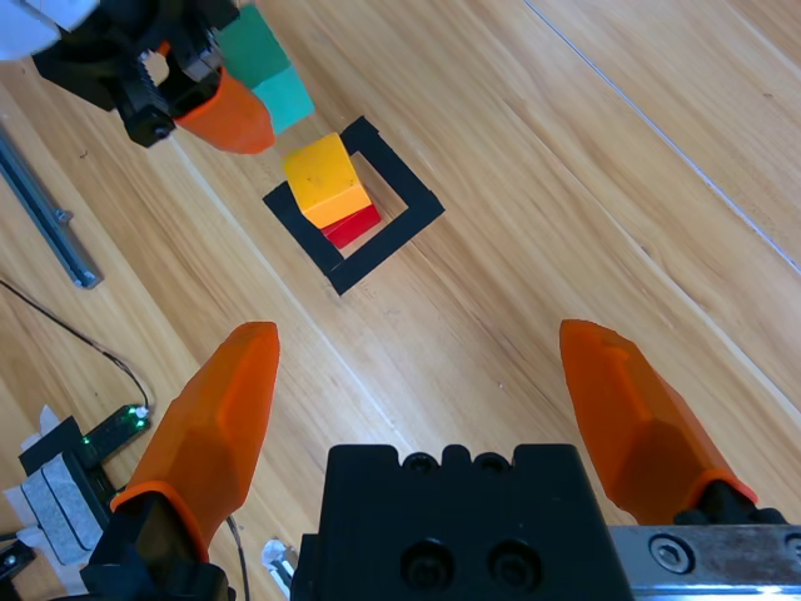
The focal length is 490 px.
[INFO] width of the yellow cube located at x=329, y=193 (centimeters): 4.0
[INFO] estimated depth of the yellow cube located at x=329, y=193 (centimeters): 29.7
